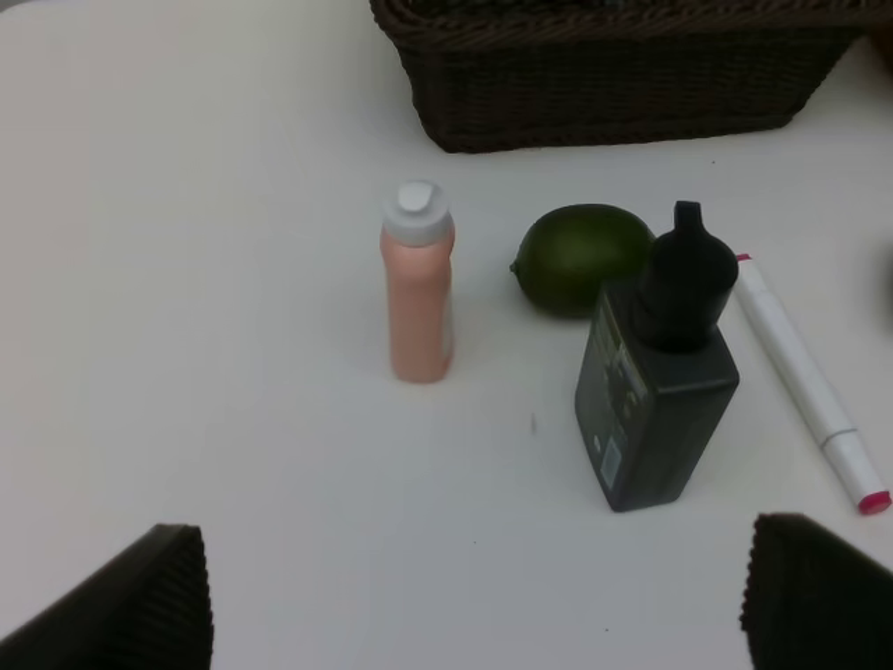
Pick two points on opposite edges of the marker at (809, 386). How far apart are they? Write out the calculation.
Real size ≈ 1.8 cm
Edge pixels: (792, 397), (824, 378)
Size in pixels = √((824 - 792)² + (397 - 378)²) = 37 px
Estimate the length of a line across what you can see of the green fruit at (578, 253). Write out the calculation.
Real size ≈ 6.7 cm
Edge pixels: (529, 299), (625, 211)
Size in pixels = √((625 - 529)² + (299 - 211)²) = 130 px
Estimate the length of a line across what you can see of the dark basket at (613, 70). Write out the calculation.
Real size ≈ 24.8 cm
Edge pixels: (408, 76), (826, 76)
Size in pixels = 826 - 408 = 418 px
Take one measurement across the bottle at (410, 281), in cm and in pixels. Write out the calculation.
Real size ≈ 2.9 cm
Edge pixels: (387, 281), (451, 281)
Size in pixels = 451 - 387 = 64 px
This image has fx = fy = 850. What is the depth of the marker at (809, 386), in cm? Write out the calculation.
Distance from the camera = focal length × real size / size in pixels = 850 × 1.8 / 37 = 41.4 cm
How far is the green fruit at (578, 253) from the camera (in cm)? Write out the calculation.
Distance from the camera = focal length × real size / size in pixels = 850 × 6.7 / 130 = 43.8 cm
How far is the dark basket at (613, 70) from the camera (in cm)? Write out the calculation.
Distance from the camera = focal length × real size / size in pixels = 850 × 24.8 / 418 = 50.4 cm
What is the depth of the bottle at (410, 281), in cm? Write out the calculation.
Distance from the camera = focal length × real size / size in pixels = 850 × 2.9 / 64 = 38.5 cm
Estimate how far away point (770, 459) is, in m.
0.41
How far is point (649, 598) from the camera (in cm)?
37.1
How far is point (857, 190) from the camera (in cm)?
52.8
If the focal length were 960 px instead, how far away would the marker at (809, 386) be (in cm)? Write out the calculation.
Distance from the camera = focal length × real size / size in pixels = 960 × 1.8 / 37 = 46.7 cm
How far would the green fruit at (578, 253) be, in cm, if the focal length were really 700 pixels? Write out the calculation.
Distance from the camera = focal length × real size / size in pixels = 700 × 6.7 / 130 = 36.1 cm
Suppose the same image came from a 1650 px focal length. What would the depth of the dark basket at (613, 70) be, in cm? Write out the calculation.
Distance from the camera = focal length × real size / size in pixels = 1650 × 24.8 / 418 = 97.9 cm
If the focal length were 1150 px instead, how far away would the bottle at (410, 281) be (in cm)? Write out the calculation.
Distance from the camera = focal length × real size / size in pixels = 1150 × 2.9 / 64 = 52.1 cm
